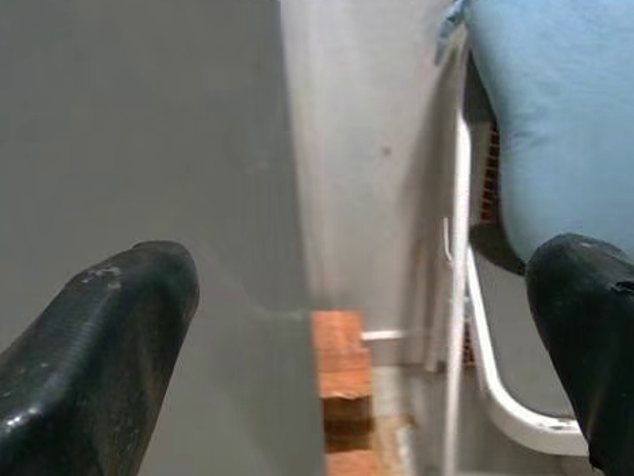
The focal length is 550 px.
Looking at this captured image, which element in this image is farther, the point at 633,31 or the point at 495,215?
the point at 495,215

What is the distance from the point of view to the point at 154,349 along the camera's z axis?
0.270ft

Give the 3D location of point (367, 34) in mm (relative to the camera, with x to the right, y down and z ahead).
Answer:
(72, -288, 778)

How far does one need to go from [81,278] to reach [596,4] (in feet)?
2.275

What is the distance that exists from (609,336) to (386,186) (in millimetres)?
842

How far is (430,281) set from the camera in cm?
102.2

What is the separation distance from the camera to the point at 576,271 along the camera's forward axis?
8.6 cm

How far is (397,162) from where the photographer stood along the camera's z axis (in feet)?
2.912

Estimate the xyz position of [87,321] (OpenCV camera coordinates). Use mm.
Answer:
(-28, 10, 69)

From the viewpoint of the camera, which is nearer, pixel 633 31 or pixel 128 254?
pixel 128 254

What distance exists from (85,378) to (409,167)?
85.8cm

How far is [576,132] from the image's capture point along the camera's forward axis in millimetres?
643

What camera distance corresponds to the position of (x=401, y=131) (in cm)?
86.0

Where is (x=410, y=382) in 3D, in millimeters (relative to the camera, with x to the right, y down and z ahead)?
(189, 291, 1105)

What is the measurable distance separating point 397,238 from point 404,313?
0.180m

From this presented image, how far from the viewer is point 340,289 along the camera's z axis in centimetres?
102.0

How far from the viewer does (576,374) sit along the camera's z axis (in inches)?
3.38

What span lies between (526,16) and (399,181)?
0.338 meters

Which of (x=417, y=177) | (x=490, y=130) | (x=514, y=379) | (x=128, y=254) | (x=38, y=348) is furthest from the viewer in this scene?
(x=417, y=177)

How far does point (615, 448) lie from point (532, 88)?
0.639 meters

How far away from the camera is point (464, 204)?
0.730 meters

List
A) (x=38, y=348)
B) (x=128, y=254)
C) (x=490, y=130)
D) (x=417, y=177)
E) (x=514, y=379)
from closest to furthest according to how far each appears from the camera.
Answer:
(x=38, y=348) → (x=128, y=254) → (x=514, y=379) → (x=490, y=130) → (x=417, y=177)

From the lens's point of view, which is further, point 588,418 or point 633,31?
point 633,31
